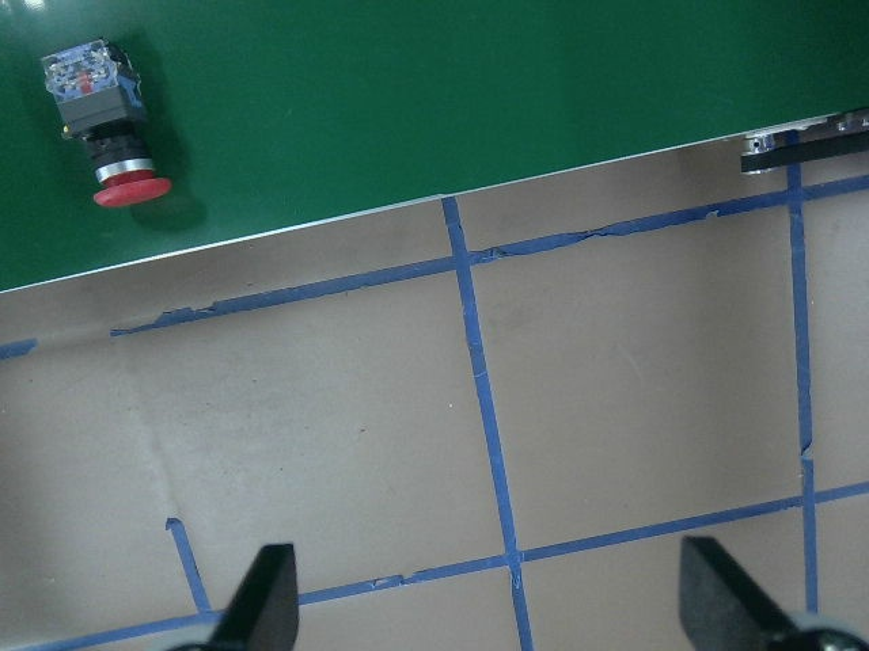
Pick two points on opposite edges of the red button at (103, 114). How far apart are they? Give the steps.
Physical size ≈ 8.6 cm
Endpoints: (79, 44), (134, 203)
Apparent size = √((134 − 79)² + (203 − 44)²) = 168 px
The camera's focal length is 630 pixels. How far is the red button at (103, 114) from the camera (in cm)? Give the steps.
Distance = focal length × physical size ÷ apparent size = 630 × 8.6 ÷ 168 = 32.2 cm
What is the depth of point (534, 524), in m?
0.489
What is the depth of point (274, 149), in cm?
34.9
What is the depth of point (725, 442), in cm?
48.1
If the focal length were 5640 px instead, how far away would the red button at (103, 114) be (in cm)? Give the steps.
Distance = focal length × physical size ÷ apparent size = 5640 × 8.6 ÷ 168 = 288.7 cm
